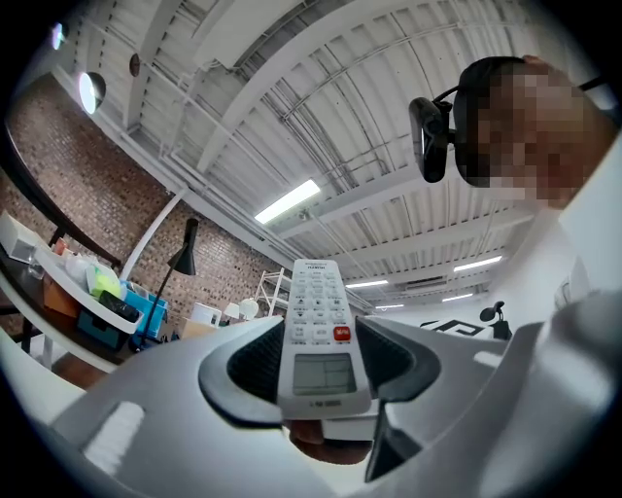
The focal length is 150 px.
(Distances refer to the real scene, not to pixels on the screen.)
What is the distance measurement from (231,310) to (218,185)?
224.6 centimetres

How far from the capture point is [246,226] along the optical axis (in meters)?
2.86

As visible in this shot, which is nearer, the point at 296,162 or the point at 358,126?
the point at 358,126

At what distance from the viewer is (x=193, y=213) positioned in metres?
2.10

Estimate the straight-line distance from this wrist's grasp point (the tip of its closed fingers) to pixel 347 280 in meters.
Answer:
5.19

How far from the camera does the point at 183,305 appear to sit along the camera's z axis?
167.1 cm

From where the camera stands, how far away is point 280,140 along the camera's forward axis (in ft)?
5.50

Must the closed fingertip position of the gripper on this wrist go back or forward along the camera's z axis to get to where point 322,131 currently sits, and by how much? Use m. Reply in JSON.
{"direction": "forward", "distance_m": 1.438}

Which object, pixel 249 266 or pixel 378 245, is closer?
pixel 249 266

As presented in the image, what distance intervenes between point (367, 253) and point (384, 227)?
0.83 meters

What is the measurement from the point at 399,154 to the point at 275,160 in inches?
67.44

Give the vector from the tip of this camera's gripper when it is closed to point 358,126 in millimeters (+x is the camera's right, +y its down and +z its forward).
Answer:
(507, -1453, 1311)

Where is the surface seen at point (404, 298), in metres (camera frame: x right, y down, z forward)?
(3.364, 1.962, 4.810)

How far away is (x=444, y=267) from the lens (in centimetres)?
323.9

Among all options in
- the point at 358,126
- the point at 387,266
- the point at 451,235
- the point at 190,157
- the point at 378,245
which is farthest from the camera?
the point at 387,266

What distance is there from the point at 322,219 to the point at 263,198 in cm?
116.2

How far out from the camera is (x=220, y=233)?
7.969 ft

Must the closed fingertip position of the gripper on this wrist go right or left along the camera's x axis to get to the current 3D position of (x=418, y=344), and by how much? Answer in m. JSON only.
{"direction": "right", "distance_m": 0.040}

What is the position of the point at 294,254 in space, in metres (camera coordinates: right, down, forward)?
(-0.449, 0.204, 3.378)

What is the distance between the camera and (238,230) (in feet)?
8.94

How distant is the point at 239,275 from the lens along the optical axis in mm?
2560

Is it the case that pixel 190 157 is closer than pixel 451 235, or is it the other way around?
pixel 190 157

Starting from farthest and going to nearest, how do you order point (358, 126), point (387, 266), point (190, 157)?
1. point (387, 266)
2. point (190, 157)
3. point (358, 126)

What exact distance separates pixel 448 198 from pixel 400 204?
0.84 m

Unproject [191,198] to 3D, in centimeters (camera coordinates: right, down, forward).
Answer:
(-212.8, -81.2, 206.4)

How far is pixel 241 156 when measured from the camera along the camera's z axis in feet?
6.21

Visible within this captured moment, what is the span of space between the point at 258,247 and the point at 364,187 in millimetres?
2348
